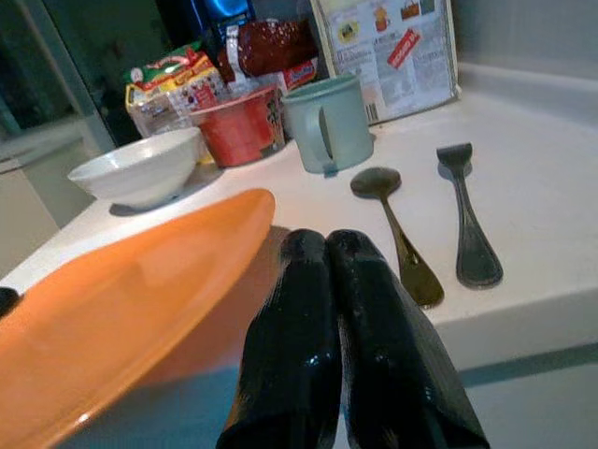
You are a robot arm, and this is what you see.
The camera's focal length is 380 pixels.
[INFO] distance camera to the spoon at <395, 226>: 236 millimetres
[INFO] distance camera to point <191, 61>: 570 millimetres
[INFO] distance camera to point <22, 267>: 385 millimetres
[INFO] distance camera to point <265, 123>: 479 millimetres
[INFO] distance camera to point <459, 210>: 233 millimetres
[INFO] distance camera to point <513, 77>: 384 millimetres
